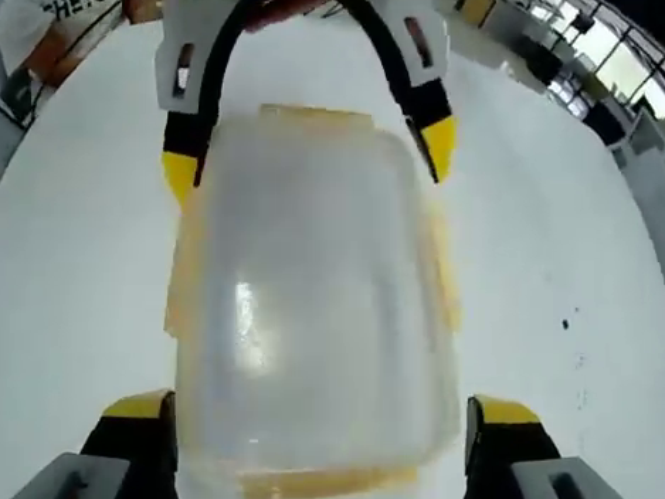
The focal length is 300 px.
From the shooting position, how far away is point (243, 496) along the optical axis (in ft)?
0.39

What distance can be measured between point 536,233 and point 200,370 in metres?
0.33

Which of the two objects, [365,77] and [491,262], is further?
[365,77]

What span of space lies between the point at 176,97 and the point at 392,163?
7.17 inches

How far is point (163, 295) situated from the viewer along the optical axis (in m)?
0.16

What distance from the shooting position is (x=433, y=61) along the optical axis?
0.11 metres

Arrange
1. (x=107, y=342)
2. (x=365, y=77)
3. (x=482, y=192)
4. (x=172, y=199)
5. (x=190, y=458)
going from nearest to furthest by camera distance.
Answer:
1. (x=190, y=458)
2. (x=107, y=342)
3. (x=172, y=199)
4. (x=482, y=192)
5. (x=365, y=77)

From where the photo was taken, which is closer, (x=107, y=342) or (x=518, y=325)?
(x=107, y=342)

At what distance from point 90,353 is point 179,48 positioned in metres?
0.18

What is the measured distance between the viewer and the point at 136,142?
0.688 feet

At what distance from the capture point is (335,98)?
0.28 metres

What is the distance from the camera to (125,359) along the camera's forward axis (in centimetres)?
14.0

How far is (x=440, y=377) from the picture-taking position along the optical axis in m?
0.18

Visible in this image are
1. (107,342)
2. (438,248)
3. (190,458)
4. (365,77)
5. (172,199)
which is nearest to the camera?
(190,458)

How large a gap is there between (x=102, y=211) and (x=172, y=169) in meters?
0.10

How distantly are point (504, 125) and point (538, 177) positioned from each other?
0.309 ft

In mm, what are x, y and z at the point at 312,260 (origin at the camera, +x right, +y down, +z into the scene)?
(-12, 7, 187)

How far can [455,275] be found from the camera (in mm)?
218

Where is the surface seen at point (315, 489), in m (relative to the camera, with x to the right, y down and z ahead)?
(-0.007, 0.131, 0.126)

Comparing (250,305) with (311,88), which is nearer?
(250,305)

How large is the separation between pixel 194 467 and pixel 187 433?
0.071 ft

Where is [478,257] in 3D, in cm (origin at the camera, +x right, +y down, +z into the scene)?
(12.3, 0.5, 23.2)

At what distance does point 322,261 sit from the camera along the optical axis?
0.619 feet
